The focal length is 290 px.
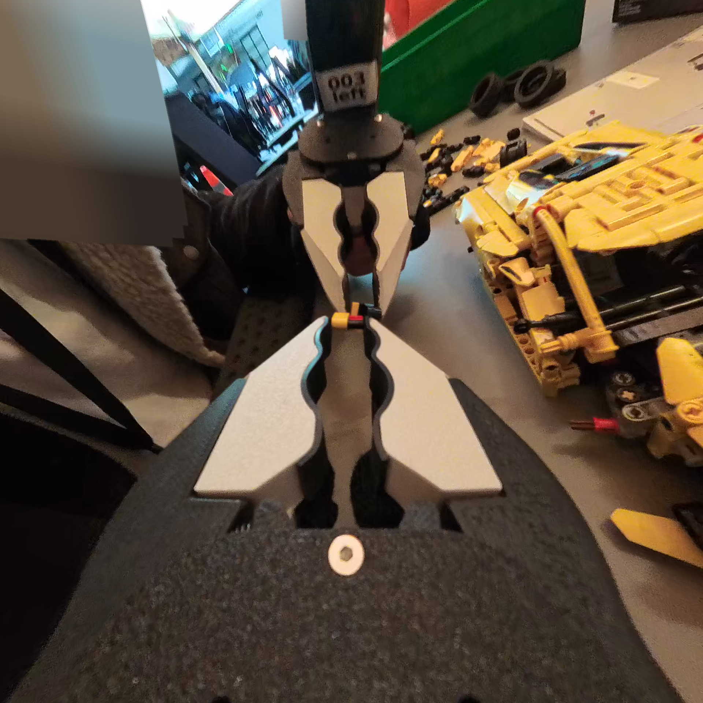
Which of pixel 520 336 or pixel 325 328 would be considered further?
pixel 520 336

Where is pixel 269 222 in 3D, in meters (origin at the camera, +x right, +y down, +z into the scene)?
(-0.087, -0.137, 0.313)

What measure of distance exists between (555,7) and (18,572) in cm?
73.8

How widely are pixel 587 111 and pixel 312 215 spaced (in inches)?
12.65

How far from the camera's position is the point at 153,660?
3.9cm

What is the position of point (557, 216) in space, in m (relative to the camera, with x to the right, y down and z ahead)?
(0.103, -0.068, 0.147)

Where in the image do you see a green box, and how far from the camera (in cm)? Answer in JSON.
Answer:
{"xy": [475, 57], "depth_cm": 41.3}

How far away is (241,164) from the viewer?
44.61 inches

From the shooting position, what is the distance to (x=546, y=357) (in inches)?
5.52

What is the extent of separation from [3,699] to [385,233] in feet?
0.95

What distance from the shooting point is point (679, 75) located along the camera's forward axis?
0.26 metres

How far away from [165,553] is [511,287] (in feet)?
0.72

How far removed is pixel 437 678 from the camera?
3.8 cm

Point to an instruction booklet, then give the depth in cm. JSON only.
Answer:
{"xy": [616, 99], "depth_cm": 28.3}

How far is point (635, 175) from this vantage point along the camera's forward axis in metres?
0.14

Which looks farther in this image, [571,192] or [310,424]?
[571,192]

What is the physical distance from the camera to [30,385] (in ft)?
0.66

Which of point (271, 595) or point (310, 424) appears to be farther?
point (310, 424)

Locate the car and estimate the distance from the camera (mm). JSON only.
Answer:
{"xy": [593, 274], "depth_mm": 153}

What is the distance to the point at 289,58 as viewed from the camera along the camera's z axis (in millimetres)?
3053
